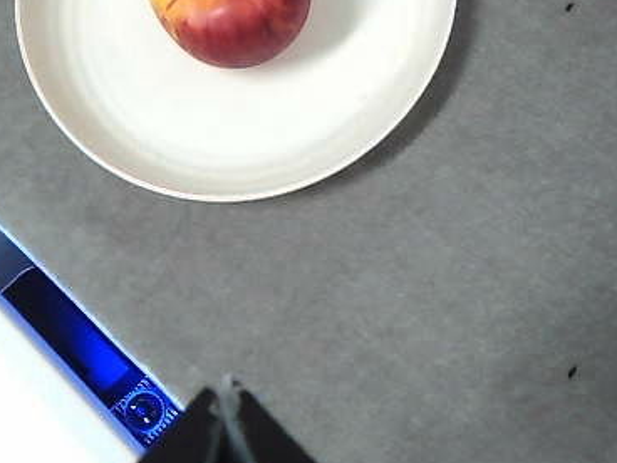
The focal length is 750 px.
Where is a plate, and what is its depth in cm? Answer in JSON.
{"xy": [183, 126], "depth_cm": 35.7}
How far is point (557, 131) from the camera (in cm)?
34.0
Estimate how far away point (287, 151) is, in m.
0.349
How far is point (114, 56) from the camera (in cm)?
36.6
